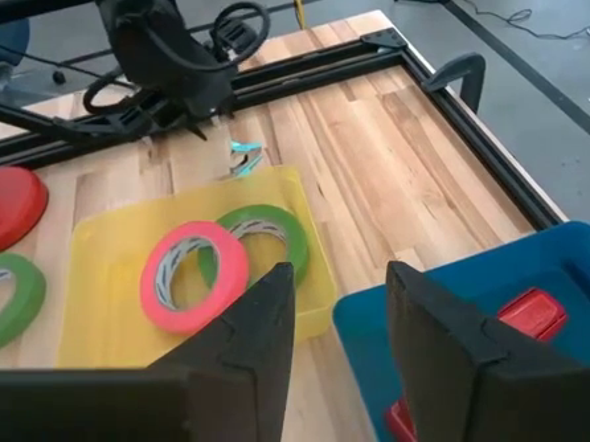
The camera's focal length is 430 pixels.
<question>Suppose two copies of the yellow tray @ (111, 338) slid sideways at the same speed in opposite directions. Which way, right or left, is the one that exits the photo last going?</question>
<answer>Right</answer>
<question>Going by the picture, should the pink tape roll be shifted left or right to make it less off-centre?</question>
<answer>Right</answer>
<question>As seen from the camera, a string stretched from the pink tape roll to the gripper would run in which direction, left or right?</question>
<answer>Right</answer>
